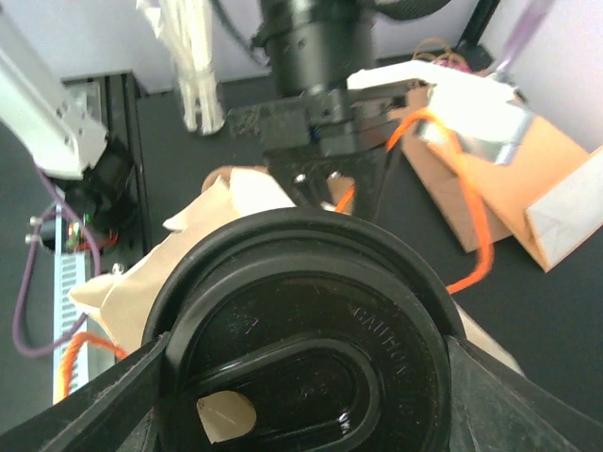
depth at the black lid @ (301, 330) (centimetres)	8.7
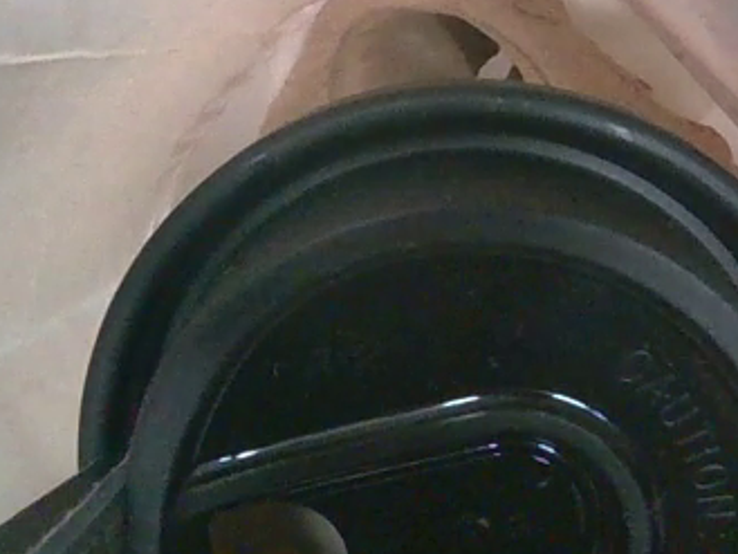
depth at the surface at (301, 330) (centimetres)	8.6
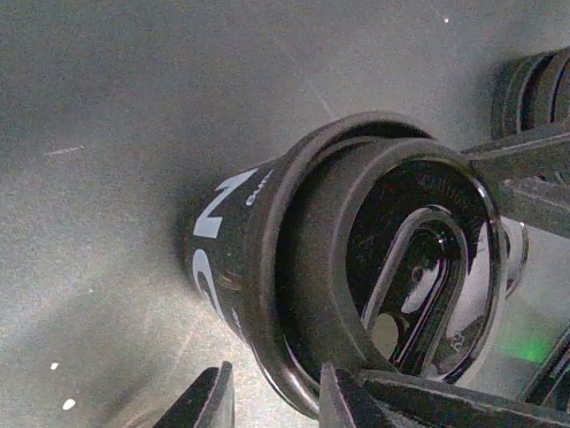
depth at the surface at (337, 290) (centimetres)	9.6
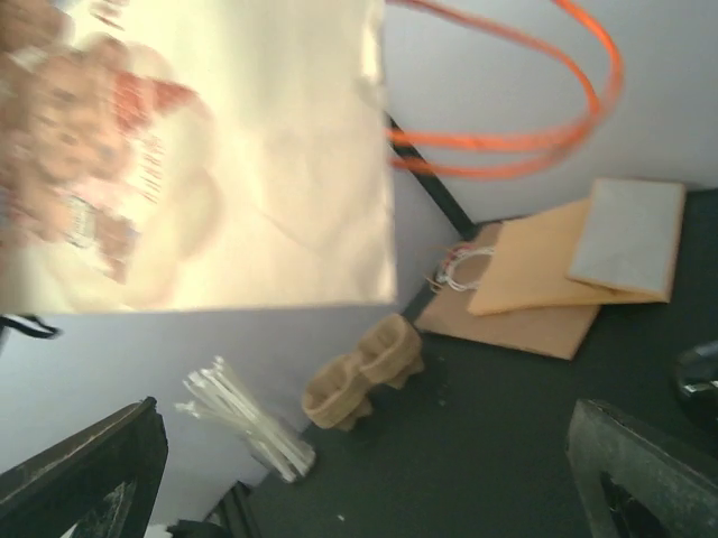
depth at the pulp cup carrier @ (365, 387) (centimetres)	67.8
